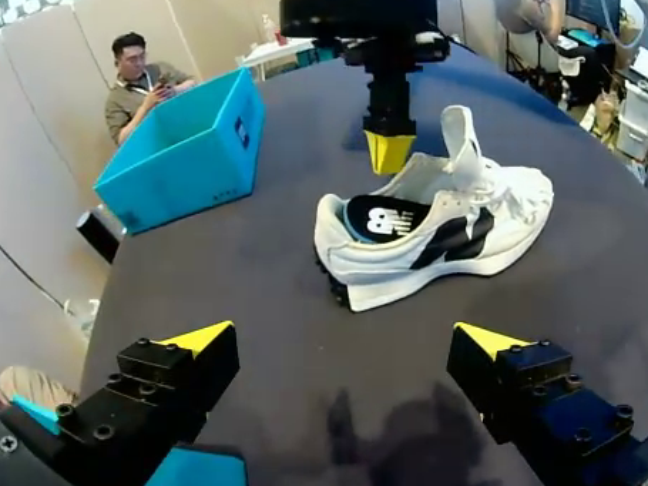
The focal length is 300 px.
**Please give distance of the surface at column 370, row 301 from the sneaker located at column 442, row 223. Measure in centimeters. Digits only.**
11.2

**What is the depth value of the surface at column 455, row 215 in centimeters? Digits only.**
25.2

**Compute the depth of the surface at column 440, row 247 in camera coordinates. Measure in centimeters. Digits only.**
26.5

**How far away does the sneaker located at column 442, row 223 sit from the point where this was shot in centimeters? Digits only.**
25.1

**Calculate the distance from the surface at column 455, row 215 to the surface at column 456, row 50. Measure in centimeters. Digits only.**
80.9

